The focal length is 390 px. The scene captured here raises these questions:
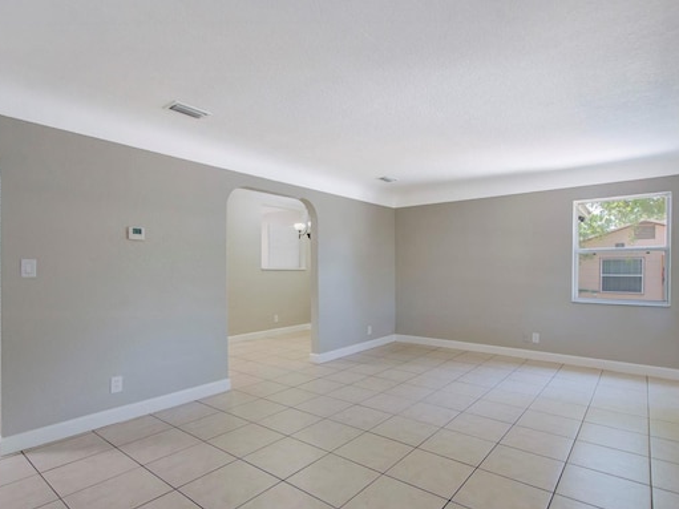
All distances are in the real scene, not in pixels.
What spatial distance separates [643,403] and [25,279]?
5158 millimetres

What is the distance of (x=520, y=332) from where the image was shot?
17.5ft

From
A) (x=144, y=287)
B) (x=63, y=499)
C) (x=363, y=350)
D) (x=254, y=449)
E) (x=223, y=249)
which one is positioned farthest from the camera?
(x=363, y=350)

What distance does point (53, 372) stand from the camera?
286 cm

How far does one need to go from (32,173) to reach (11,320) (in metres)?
1.03

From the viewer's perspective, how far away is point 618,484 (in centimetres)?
225

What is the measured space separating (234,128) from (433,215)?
3.65 metres

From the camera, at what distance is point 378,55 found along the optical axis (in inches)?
88.6

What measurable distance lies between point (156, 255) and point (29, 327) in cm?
103

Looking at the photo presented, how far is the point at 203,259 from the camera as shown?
151 inches

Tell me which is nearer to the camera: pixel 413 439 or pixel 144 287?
pixel 413 439

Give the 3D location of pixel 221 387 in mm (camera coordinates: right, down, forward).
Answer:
(-1185, 1336, 3942)

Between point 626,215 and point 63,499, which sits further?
point 626,215

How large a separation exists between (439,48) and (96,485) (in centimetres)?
314

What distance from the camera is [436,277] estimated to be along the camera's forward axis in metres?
6.09

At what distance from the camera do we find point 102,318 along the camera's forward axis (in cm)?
312

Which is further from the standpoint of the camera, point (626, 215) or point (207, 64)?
point (626, 215)

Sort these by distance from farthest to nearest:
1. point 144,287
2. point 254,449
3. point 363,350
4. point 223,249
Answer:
point 363,350, point 223,249, point 144,287, point 254,449

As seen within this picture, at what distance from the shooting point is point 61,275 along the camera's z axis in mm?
2919

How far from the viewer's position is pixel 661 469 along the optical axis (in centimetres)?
241

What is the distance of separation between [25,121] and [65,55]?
86 centimetres

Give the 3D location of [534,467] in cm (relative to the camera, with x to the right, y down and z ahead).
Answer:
(122, 133, 244)

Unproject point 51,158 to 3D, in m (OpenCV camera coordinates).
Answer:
(-2.09, -0.69, 2.89)
